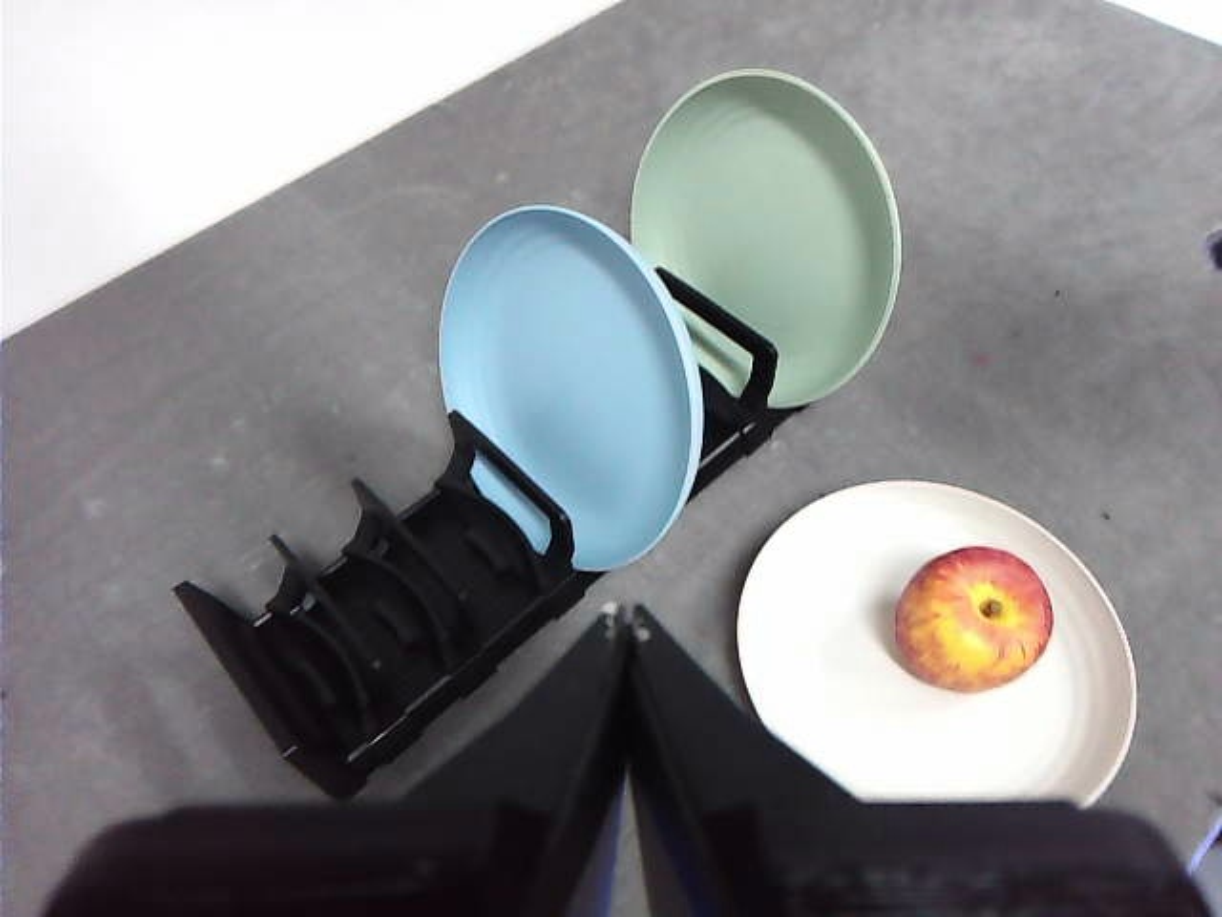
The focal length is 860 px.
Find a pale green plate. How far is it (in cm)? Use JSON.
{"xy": [774, 230], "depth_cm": 53.4}
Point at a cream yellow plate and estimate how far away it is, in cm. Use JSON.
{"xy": [841, 633], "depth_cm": 49.4}
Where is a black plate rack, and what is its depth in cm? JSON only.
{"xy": [384, 652], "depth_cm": 48.6}
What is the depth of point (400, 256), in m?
0.699
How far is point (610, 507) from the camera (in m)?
0.494
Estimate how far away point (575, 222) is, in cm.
44.0
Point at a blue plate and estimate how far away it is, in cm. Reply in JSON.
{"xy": [564, 383], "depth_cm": 49.9}
